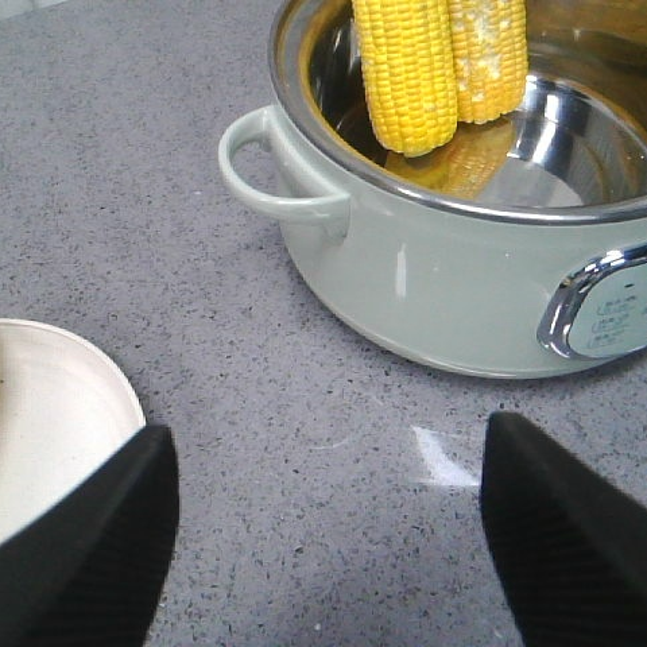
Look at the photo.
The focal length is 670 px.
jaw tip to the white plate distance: 266 mm
